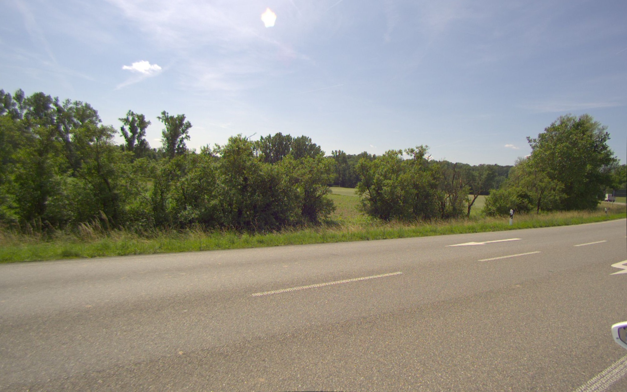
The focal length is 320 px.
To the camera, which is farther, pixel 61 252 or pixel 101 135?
pixel 101 135

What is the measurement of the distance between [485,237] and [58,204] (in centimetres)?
1664

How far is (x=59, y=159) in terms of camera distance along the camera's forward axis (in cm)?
1497

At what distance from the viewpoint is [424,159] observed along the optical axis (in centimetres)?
2861

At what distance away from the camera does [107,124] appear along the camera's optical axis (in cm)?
1366

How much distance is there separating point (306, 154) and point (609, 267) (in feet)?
52.1

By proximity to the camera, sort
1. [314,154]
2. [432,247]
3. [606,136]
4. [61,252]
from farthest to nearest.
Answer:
[606,136], [314,154], [432,247], [61,252]

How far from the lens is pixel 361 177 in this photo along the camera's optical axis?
80.8 ft

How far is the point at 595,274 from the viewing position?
658 cm

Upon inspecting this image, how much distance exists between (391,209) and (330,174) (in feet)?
16.1

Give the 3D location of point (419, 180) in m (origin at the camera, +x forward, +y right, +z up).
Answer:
(24.17, 7.75, 1.27)

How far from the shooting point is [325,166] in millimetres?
19376

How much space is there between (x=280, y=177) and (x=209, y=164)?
4102 millimetres

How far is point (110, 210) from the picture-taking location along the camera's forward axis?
14206 millimetres

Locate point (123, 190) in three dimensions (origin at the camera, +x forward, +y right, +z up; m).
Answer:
(15.21, -9.10, 0.35)

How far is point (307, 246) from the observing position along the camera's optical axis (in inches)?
364

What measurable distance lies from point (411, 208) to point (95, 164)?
20.9 m

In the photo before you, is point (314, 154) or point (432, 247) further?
point (314, 154)

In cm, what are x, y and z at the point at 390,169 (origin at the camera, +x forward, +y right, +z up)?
(2405, 561, 208)

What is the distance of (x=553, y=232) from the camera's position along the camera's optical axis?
1454 cm

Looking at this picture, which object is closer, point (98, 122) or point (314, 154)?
point (98, 122)

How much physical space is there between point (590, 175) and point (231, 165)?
5464 centimetres

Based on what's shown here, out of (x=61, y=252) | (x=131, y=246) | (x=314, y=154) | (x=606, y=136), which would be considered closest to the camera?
(x=61, y=252)
